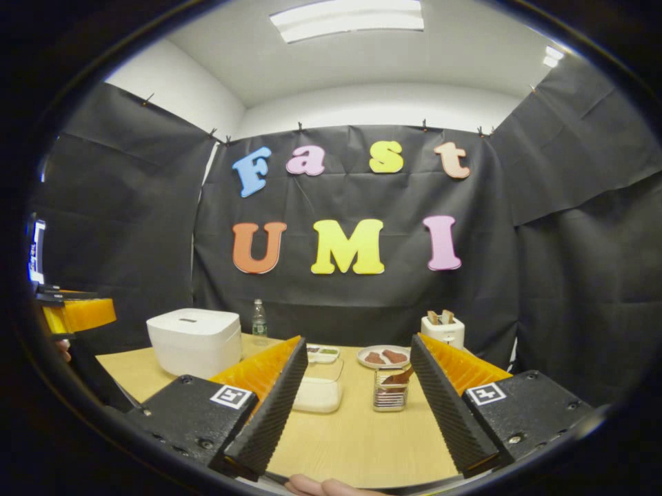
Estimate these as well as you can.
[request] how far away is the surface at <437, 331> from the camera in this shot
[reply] 57.9 centimetres
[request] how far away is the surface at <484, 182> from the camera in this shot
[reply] 98.2 centimetres
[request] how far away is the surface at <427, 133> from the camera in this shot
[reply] 113.0 centimetres
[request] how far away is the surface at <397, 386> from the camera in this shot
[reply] 37.0 centimetres
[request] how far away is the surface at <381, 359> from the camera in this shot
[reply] 65.3 centimetres
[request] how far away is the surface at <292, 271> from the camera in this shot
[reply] 108.2 centimetres
